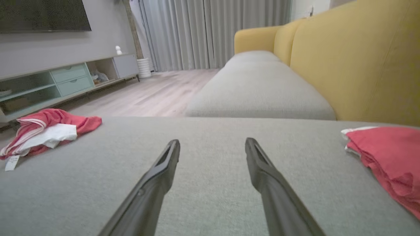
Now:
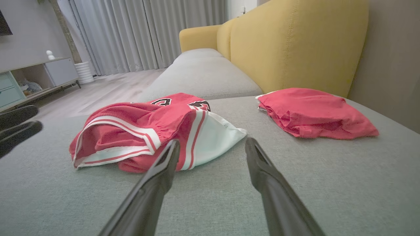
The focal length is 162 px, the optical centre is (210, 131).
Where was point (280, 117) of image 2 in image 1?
[391, 177]
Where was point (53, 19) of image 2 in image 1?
[124, 18]
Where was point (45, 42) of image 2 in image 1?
[115, 39]
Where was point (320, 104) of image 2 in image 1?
out of view
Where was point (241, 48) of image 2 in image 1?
[307, 54]
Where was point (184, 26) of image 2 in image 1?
[240, 26]
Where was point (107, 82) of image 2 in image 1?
[162, 78]
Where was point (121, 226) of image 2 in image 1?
on the gripper
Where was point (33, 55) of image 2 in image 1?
[105, 49]
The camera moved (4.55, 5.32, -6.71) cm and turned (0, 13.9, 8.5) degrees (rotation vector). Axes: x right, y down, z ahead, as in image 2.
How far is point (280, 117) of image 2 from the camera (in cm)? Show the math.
In image 1: (391, 177)
Lens distortion: too large to triangulate
Depth by eye ≈ 30.4 cm
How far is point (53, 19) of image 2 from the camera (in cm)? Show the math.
In image 1: (124, 18)
Lens distortion: too large to triangulate
Depth by eye ≈ 260.0 cm
